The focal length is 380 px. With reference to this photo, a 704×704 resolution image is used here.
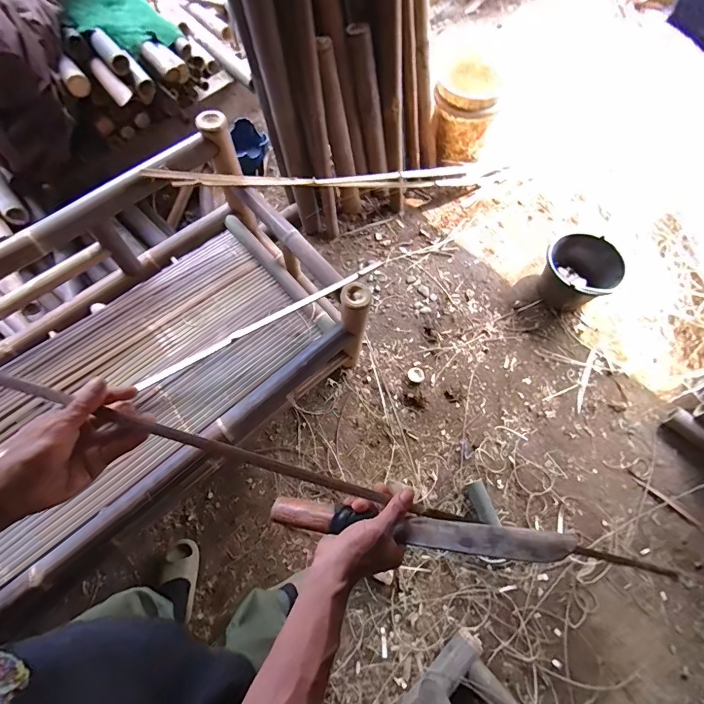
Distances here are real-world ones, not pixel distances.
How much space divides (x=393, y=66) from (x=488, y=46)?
130.3cm

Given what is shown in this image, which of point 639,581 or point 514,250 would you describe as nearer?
point 639,581

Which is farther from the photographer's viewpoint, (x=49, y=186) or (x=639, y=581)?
(x=49, y=186)

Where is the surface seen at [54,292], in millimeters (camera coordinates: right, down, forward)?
(-918, -182, 1171)

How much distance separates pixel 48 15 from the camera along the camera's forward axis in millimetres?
1098

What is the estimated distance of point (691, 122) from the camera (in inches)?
77.56

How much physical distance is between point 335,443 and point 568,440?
808mm

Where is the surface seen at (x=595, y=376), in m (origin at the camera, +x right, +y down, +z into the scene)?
(0.899, 0.089, 1.406)

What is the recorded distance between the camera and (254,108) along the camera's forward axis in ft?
5.970

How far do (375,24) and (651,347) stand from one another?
1.468 meters

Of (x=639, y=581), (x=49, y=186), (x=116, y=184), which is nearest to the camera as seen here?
(x=116, y=184)

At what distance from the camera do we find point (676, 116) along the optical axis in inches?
78.64

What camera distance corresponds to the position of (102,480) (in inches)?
38.86

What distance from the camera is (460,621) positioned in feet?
3.694

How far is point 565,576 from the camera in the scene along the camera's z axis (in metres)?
1.164

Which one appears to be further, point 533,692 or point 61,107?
point 61,107

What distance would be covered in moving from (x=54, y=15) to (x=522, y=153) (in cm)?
182.6

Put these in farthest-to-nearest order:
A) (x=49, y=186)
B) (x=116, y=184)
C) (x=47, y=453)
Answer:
(x=49, y=186) > (x=116, y=184) > (x=47, y=453)

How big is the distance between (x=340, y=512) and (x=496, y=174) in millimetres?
1789

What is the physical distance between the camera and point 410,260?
1.596 metres

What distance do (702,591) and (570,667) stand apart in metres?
0.454

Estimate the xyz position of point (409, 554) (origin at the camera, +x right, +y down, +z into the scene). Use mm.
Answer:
(183, 644, 1209)

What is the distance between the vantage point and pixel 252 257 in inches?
49.58
